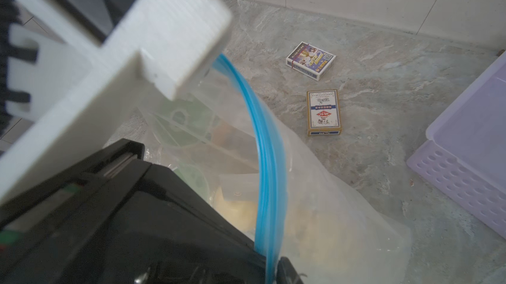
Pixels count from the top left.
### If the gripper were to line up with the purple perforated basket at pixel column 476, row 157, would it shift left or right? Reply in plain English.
Measured against the claw, the purple perforated basket lies right.

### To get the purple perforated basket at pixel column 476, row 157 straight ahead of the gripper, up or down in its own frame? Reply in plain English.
For pointing at the purple perforated basket at pixel column 476, row 157, the required vertical shift in gripper coordinates is down.

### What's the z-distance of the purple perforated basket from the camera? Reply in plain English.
From the lens, the purple perforated basket is about 31.7 cm away.

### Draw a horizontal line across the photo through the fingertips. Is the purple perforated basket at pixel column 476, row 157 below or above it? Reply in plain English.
In the photo, the purple perforated basket at pixel column 476, row 157 is above the fingertips.

